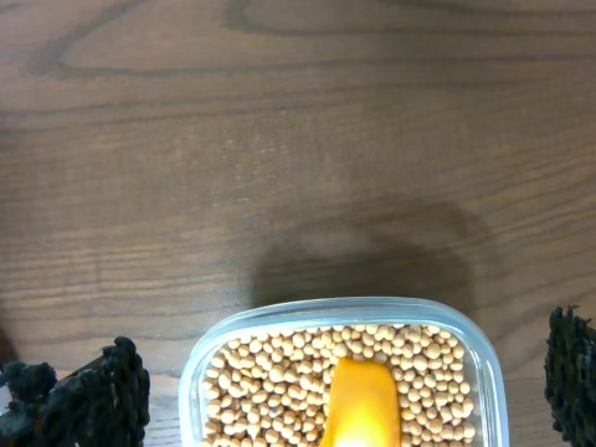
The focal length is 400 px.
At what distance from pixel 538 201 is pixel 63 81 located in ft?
1.078

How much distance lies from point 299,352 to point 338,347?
0.069 ft

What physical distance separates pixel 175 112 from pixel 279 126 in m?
0.072

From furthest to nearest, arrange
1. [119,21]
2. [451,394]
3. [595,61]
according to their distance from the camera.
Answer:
[119,21]
[595,61]
[451,394]

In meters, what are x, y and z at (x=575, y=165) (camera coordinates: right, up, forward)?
(0.178, 0.037, 0.242)

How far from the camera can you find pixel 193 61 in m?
0.275

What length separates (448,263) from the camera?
256mm

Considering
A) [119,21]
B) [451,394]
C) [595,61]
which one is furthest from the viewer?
[119,21]

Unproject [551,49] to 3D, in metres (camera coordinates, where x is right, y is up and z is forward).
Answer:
(0.162, 0.111, 0.241)

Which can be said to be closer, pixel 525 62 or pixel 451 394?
pixel 451 394

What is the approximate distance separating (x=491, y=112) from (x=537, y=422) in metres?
0.206

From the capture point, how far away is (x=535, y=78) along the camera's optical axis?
0.243 meters

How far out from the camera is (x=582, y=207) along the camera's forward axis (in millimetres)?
243

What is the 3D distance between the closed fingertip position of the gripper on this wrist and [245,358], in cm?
13.1

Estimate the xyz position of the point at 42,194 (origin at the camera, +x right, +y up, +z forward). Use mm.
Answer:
(-176, 20, 294)

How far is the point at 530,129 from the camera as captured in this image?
0.245 m

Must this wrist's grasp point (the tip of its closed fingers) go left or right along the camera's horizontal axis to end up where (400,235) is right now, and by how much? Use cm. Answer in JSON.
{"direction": "right", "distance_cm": 6.0}

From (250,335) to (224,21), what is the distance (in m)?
0.203

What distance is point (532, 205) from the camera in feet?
0.810

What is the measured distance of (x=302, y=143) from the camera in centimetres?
26.7

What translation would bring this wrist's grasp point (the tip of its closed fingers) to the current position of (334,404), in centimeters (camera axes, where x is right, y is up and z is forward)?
(1.0, -5.3, 10.0)

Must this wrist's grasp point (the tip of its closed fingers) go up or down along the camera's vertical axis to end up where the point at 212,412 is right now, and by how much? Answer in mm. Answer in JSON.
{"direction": "down", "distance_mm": 63}

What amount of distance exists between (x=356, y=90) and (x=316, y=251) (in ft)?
0.358

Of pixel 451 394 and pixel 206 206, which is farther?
pixel 206 206

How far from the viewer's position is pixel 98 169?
0.943ft

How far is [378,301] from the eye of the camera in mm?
198
